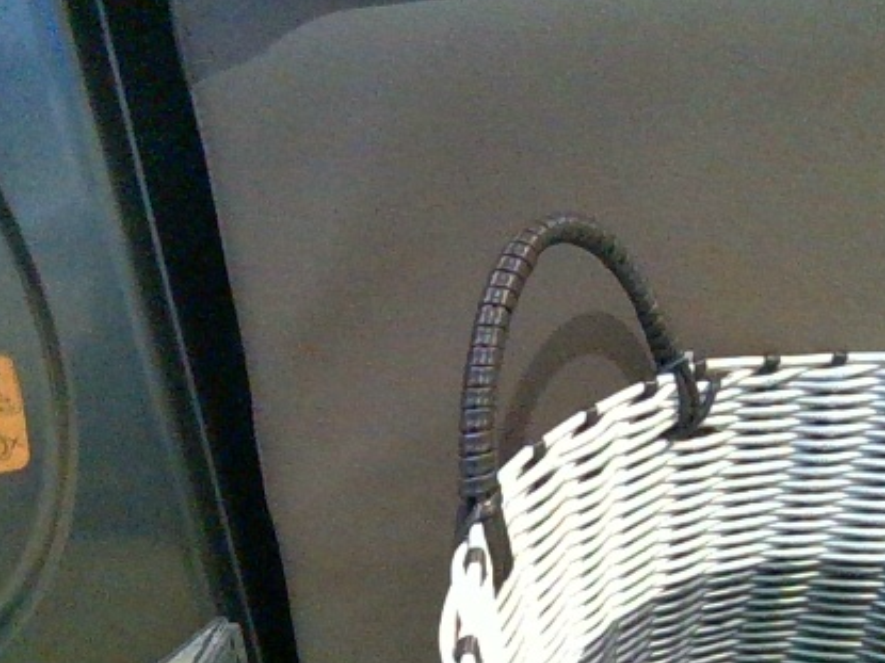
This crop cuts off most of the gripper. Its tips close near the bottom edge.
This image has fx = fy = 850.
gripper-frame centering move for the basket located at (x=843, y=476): Right 16.2 cm, down 15.7 cm.
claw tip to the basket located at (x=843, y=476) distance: 36.2 cm.
